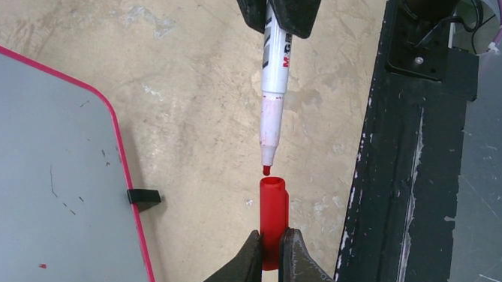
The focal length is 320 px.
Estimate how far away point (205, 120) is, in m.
0.339
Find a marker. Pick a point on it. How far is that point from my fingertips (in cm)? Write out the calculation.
Where the fingertips would meet: at (278, 235), depth ≈ 14.8 cm
Marker: at (278, 40), depth ≈ 11.2 cm
Ahead = object depth - fingertip depth = 11.2 - 14.8 = -3.6 cm
Right of the fingertips ≈ 0.2 cm
Down from the fingertips ≈ -7.4 cm
Straight-line distance = √(ahead² + right² + down²) = √((-3.6)² + 0.2² + (-7.4)²) = 8.2 cm
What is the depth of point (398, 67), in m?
0.368
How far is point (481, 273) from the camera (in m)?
0.318
